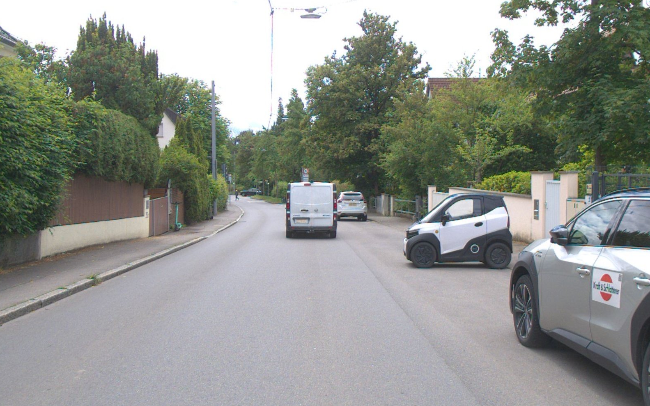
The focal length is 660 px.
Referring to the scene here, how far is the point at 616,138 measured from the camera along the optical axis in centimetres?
1823

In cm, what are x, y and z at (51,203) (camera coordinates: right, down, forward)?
(-553, 2, 1336)

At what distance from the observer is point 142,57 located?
22210 mm

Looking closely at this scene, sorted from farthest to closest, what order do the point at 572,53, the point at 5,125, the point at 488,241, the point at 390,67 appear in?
the point at 390,67 > the point at 572,53 > the point at 488,241 > the point at 5,125

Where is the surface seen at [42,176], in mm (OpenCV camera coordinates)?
(-5172, -459, 12079)

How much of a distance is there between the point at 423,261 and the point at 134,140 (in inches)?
354

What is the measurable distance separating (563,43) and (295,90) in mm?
56945

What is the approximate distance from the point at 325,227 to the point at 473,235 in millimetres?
9200

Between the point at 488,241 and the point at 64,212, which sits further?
the point at 64,212

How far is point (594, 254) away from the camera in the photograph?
5.61 m

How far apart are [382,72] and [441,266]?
129 ft

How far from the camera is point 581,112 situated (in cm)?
1835

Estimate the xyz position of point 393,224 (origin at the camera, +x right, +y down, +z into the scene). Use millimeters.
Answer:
(3446, 1021, 33168)

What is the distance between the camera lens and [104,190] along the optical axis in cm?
1846

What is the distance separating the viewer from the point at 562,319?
618cm

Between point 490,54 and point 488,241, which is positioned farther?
point 490,54

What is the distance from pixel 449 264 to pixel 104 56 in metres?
12.2

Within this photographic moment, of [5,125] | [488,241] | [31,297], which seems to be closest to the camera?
[31,297]

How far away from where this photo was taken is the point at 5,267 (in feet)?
40.2

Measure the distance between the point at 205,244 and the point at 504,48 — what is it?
36.1ft

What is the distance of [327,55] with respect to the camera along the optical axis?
53.6 meters

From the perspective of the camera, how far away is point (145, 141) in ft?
64.9

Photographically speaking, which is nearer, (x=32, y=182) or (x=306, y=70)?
(x=32, y=182)
